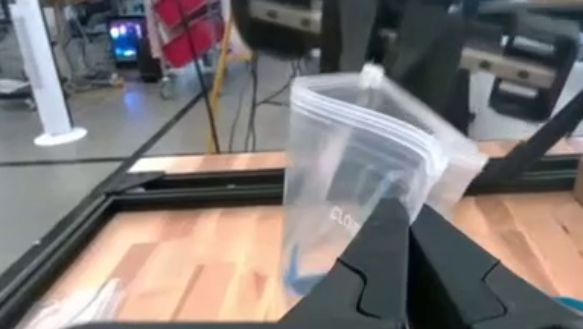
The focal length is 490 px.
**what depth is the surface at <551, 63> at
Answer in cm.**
23.1 cm.

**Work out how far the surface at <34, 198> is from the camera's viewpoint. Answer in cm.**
264.8 cm.

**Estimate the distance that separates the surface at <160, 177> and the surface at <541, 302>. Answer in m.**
0.691 m.

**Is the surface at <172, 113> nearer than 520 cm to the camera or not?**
Yes.

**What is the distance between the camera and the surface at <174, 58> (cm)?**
403.8 cm.

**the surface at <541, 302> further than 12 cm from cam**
No.

